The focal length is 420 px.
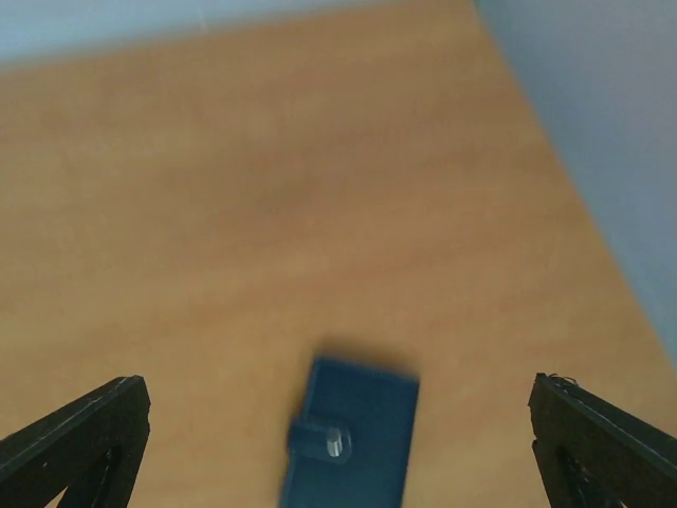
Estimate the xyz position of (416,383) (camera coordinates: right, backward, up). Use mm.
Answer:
(55, -281, -90)

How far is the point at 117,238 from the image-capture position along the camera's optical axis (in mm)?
319

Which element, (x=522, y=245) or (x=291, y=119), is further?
(x=291, y=119)

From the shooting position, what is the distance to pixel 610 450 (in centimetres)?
6.7

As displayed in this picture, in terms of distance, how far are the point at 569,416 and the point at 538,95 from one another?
402 mm

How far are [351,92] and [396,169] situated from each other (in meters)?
0.089

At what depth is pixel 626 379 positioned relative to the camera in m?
0.310

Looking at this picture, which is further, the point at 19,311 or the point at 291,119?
the point at 291,119

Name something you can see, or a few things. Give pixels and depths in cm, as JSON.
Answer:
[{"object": "small silver snap", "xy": [336, 442], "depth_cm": 26.1}]

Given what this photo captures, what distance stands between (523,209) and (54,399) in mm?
383

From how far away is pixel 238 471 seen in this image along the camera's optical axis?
270mm

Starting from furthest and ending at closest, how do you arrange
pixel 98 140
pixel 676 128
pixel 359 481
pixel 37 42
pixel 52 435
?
pixel 37 42 → pixel 98 140 → pixel 676 128 → pixel 359 481 → pixel 52 435

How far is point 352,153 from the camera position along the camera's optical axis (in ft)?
1.183

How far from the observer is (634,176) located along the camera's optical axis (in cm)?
32.8

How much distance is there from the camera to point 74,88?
0.363 metres

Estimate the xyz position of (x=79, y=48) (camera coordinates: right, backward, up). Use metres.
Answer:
(-0.238, -0.383, 0.189)

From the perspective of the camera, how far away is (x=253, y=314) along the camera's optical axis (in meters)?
0.307

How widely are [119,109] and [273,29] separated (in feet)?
0.540
